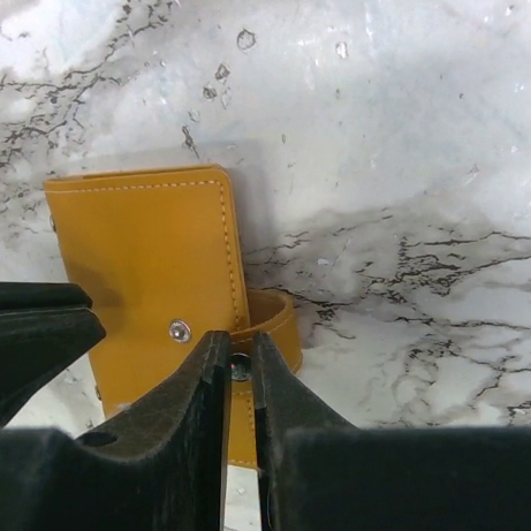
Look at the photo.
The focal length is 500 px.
Q1. By how much should the gripper move forward to bring its tips level with the snapped-shut orange-tan leather card holder at (145,221)?
A1. It's 3.6 cm.

Q2. For this frame, decide whether the end effector is aligned with the snapped-shut orange-tan leather card holder at (145,221) to within 2 cm. Reply YES or NO.
A2. NO.

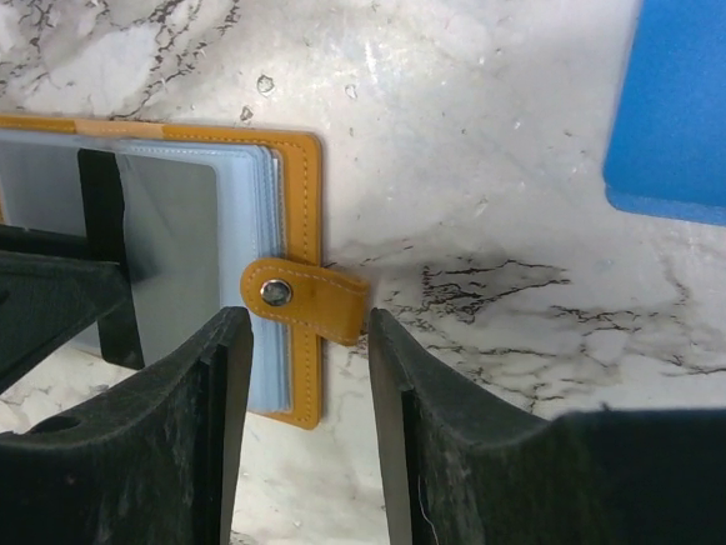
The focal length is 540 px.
Q3. By how much should the gripper move forward to bring its tips level with the card holder at (321,313)?
A3. It's 1.2 cm.

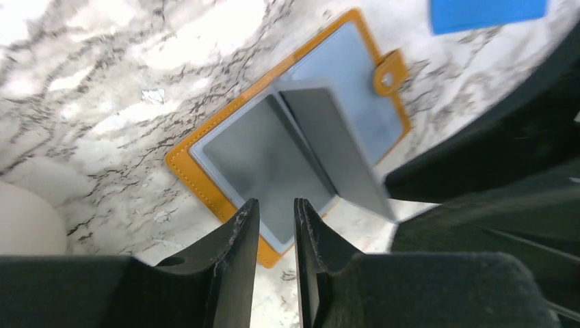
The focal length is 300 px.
Q4. By how much should the gripper move forward to bring its tips level with the card holder at (252,152)?
A4. It's 4.0 cm.

